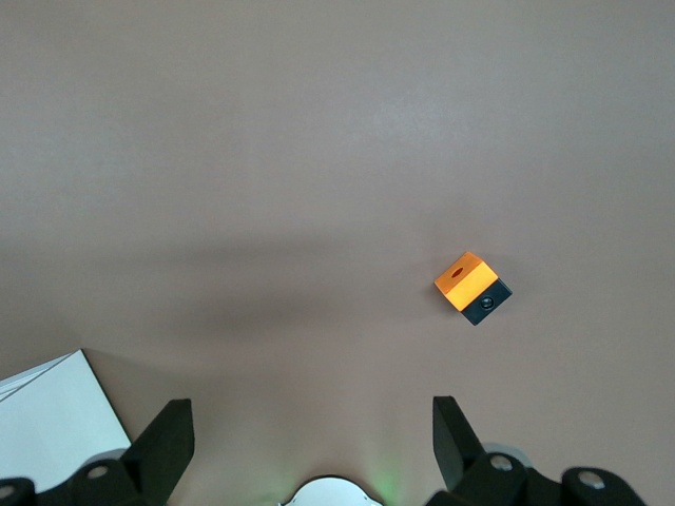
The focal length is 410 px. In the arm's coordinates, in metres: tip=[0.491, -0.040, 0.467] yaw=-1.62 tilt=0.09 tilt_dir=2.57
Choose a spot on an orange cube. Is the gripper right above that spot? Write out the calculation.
Orange cube: pixel (471, 286)
Where the gripper would land: (342, 235)
Offset right in the image ≈ 0.179 m
Offset up in the image ≈ -0.062 m
Image right, in the arm's axes = (cos(yaw), sin(yaw)) = (cos(-1.62), sin(-1.62)) = (-0.049, -0.999)
Image up, in the arm's axes = (-sin(yaw), cos(yaw)) = (0.999, -0.049)
Move = offset right × image right + offset up × image up = 0.179 × (-0.049, -0.999) + (-0.062) × (0.999, -0.049) = (-0.071, -0.176) m
Target = tip + move = (0.491, -0.040) + (-0.071, -0.176) = (0.420, -0.216) m
Length of the move = √((-0.071)² + (-0.176)²) = 0.190 m
Lined up (within 0.02 m)? 0.190 ≥ 0.02, so no
